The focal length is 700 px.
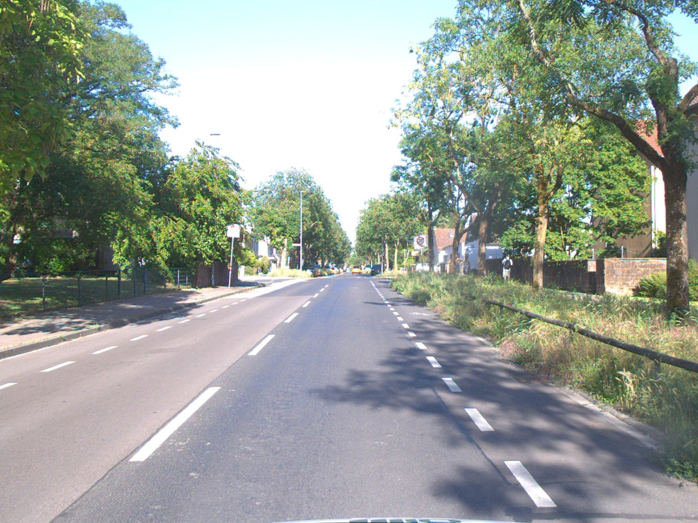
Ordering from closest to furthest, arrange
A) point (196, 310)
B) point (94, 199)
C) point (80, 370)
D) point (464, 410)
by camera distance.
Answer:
point (464, 410) → point (80, 370) → point (94, 199) → point (196, 310)

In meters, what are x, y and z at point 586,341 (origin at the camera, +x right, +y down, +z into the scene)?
(3.14, 1.01, 9.24)

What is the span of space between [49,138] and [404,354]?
7.92 metres

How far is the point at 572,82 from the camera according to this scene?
12718mm

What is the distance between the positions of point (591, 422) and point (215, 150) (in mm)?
34224

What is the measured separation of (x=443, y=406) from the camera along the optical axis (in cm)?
728

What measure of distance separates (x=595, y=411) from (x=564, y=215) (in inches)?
1381

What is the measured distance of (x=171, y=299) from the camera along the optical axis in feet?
88.4

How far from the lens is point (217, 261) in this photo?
4375 centimetres

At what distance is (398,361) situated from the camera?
10396 millimetres

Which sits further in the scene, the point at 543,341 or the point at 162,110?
the point at 162,110

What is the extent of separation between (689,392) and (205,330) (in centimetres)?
1070

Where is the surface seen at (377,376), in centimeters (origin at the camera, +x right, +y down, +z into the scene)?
(37, 141, 909)

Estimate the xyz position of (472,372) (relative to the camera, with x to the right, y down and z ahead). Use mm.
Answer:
(1662, 1435, 9469)

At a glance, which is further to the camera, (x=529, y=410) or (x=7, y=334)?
(x=7, y=334)

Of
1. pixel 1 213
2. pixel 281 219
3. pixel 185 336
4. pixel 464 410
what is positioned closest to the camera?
pixel 464 410

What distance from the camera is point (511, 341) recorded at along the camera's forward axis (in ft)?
38.1

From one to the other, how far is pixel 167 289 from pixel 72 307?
1105cm

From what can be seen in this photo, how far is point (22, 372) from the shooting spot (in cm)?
971

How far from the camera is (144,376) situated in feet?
30.0

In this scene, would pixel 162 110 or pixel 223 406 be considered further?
pixel 162 110

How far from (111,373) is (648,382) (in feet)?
21.6

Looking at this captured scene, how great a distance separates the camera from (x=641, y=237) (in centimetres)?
4406
